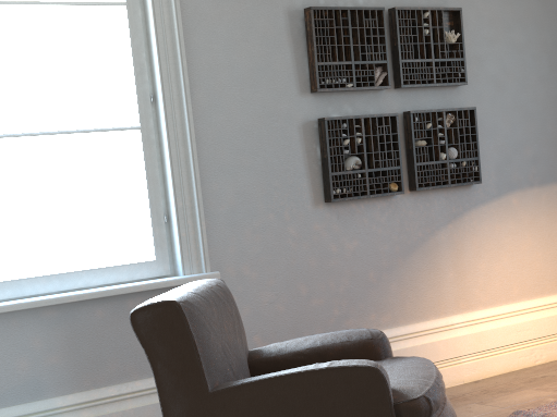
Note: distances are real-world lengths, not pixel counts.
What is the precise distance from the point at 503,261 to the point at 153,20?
2.41 meters

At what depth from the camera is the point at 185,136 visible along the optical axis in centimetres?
434

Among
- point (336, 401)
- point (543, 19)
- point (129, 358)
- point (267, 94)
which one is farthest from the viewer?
point (543, 19)

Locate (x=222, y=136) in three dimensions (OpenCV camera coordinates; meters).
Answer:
(-0.26, -0.33, 4.48)

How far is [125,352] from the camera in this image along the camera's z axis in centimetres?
414

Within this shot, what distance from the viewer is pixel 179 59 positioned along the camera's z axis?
4339 mm

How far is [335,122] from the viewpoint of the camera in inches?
188

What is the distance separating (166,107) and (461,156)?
175 centimetres

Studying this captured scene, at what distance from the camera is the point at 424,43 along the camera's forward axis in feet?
16.8

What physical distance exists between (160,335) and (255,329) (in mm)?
1610

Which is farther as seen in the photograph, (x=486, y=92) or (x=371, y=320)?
(x=486, y=92)

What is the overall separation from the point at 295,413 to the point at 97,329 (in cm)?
145

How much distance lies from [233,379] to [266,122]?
174 cm

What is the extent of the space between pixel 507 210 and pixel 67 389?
272cm

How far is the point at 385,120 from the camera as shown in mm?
4971

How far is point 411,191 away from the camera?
16.6 ft

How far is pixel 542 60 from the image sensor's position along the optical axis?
5.72 metres

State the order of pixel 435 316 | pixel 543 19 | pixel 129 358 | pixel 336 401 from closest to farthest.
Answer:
pixel 336 401, pixel 129 358, pixel 435 316, pixel 543 19

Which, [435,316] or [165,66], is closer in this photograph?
[165,66]

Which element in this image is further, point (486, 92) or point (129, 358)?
point (486, 92)

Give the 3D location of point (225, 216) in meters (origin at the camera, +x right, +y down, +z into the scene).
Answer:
(-0.25, 0.04, 4.46)

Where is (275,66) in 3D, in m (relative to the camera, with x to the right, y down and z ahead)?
(-0.02, -0.68, 4.67)

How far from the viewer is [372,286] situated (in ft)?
16.1
